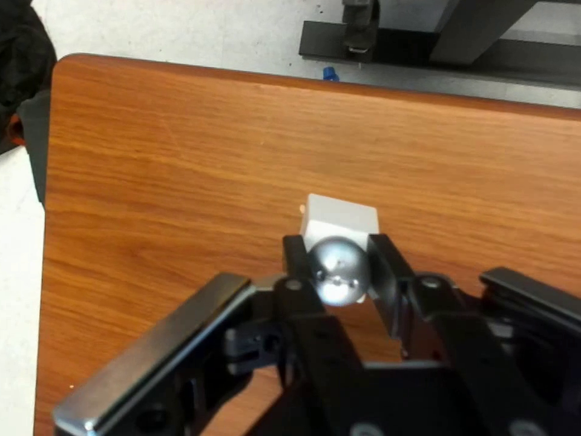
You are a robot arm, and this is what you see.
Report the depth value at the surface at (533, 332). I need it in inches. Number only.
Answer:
4.4
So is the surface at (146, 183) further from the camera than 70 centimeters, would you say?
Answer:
no
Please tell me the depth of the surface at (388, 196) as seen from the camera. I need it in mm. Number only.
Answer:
268
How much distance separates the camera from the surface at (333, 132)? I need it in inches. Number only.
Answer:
10.6
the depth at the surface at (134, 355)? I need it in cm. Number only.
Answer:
9.5
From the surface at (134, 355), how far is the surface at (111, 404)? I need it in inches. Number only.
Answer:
0.6
